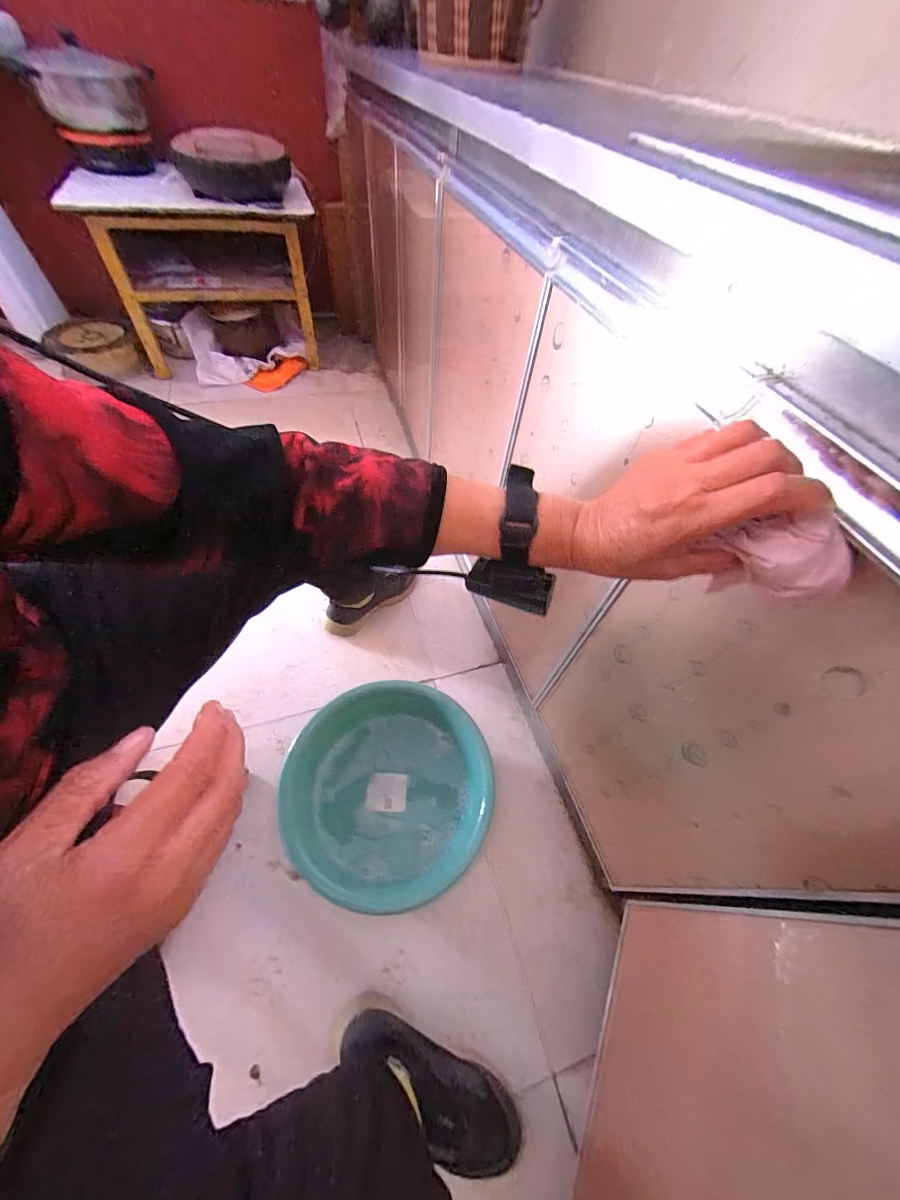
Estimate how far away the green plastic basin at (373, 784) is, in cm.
69.6
